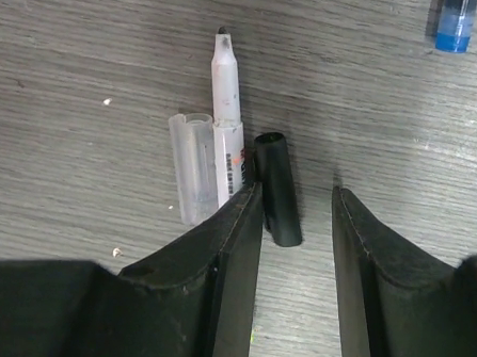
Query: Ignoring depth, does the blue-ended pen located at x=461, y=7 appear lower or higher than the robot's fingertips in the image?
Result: higher
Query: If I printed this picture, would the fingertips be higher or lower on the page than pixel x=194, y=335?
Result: higher
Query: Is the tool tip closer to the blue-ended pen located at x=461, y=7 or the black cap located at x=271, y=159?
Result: black cap
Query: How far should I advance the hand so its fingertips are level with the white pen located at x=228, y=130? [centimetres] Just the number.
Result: 1.0
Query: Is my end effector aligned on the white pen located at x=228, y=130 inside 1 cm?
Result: no
